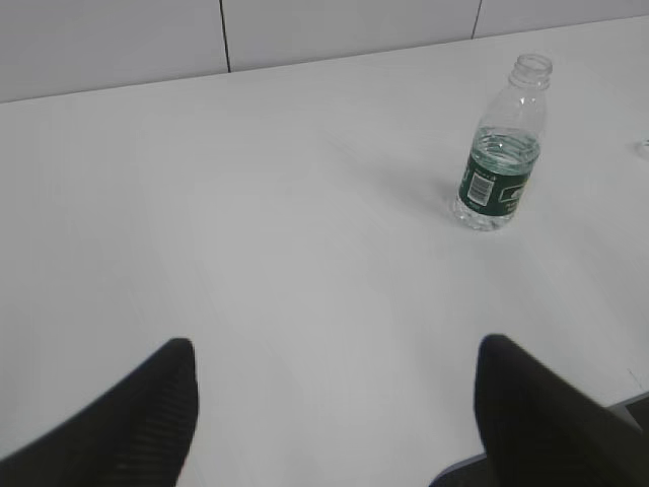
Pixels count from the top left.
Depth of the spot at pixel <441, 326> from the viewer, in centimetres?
I'd say 42.7 cm.
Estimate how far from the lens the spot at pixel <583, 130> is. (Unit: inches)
The spot at pixel <583, 130> sits about 24.9 in away.
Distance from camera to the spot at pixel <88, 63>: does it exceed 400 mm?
yes
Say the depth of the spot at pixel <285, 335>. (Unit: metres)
About 0.418 m.
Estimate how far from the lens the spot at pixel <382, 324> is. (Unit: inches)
Somewhere near 16.8 in.
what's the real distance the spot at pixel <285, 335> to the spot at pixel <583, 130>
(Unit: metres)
I get 0.468 m.
